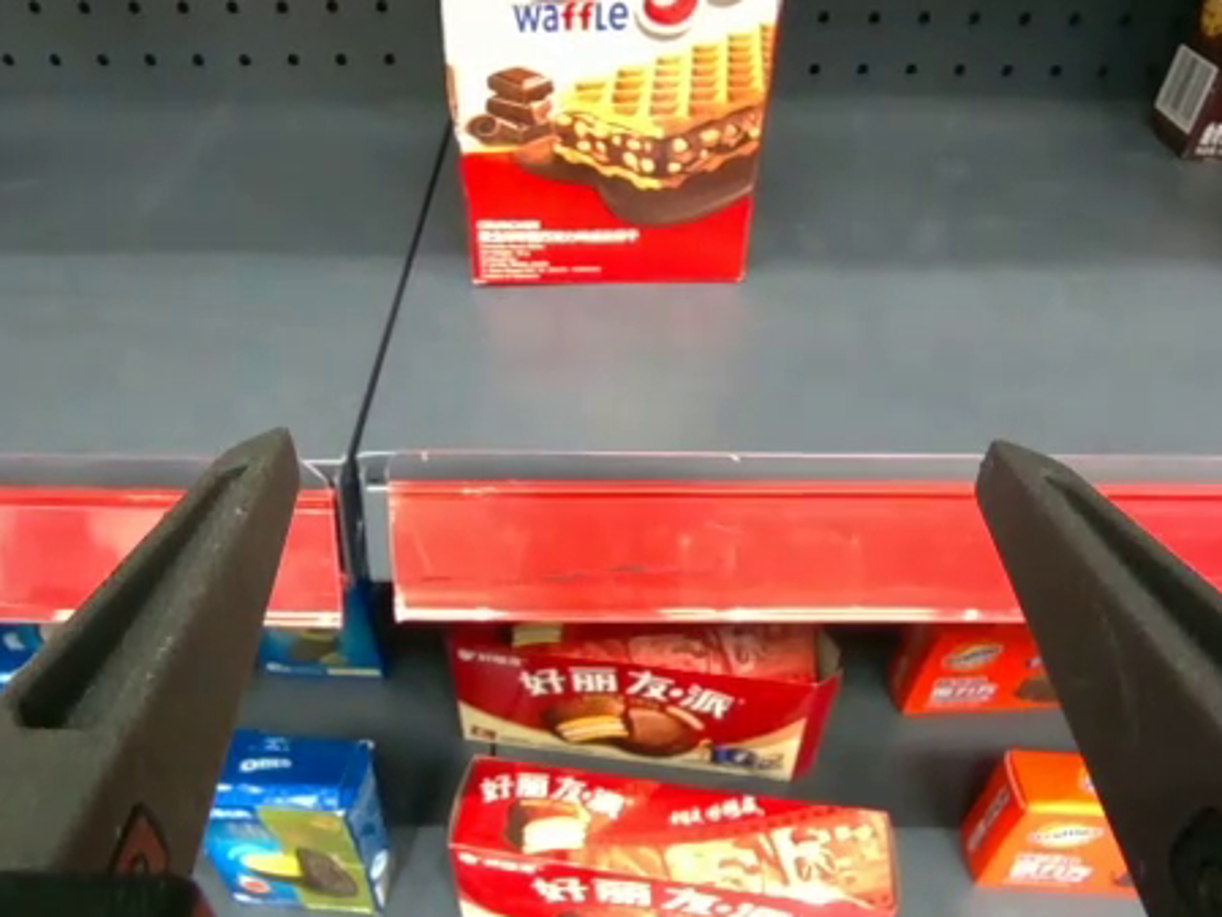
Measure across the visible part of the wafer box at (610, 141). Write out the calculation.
True span ~ 10.2 cm
Edge pixels: (458, 141), (760, 141)
Apparent span = 760 - 458 = 302 px
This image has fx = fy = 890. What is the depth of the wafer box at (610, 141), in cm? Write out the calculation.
Distance = focal length * true span / apparent span = 890 * 10.2 / 302 = 30.1 cm
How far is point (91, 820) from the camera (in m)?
0.068
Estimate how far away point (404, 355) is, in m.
0.300
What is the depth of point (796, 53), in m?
0.474
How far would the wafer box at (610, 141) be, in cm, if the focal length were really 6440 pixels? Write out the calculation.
Distance = focal length * true span / apparent span = 6440 * 10.2 / 302 = 217.5 cm
